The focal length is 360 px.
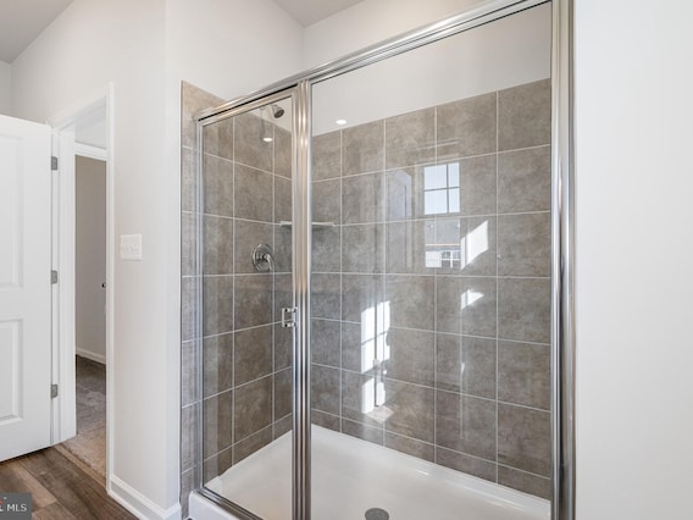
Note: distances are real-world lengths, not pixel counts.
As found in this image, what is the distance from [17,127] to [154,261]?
1.43 m

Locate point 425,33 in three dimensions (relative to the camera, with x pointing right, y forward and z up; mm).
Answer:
(243, 1121, 703)

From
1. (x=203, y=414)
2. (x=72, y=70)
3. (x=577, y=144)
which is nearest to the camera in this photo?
(x=577, y=144)

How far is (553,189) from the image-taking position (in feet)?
2.95

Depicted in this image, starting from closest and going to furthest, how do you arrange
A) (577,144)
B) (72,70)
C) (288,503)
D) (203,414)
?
1. (577,144)
2. (288,503)
3. (203,414)
4. (72,70)

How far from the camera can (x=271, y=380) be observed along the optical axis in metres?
1.56

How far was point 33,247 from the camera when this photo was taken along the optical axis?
212 centimetres

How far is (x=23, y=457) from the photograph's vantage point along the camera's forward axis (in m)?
2.10

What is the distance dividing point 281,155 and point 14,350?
2032mm

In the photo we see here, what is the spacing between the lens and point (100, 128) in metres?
2.47

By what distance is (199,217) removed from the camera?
1709 millimetres

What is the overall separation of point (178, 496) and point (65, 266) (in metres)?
1.61

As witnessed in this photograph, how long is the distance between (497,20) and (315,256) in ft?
3.18

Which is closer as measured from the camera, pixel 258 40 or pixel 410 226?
pixel 410 226

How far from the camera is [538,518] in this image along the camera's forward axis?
1361 millimetres

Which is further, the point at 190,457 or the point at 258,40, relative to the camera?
the point at 258,40

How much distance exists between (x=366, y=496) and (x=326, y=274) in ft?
3.21

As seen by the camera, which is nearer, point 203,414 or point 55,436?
point 203,414

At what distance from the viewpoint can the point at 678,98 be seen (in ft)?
2.18

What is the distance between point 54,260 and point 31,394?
32.4 inches

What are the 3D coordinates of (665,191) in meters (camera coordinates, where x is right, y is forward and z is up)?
(0.59, 0.68, 0.13)

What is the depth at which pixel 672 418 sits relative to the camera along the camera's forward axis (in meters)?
0.66

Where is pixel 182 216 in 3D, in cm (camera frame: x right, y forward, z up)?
(-76, 164, 20)
